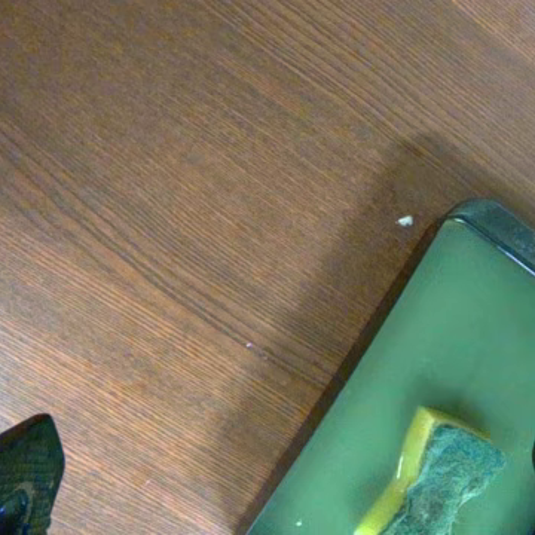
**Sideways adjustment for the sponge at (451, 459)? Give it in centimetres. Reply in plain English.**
Taken left-right from the claw, the sponge at (451, 459) is located 9.0 cm to the right.

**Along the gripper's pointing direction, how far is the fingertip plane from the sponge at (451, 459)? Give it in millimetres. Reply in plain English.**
The along-axis distance from the fingertips to the sponge at (451, 459) works out to 138 mm.

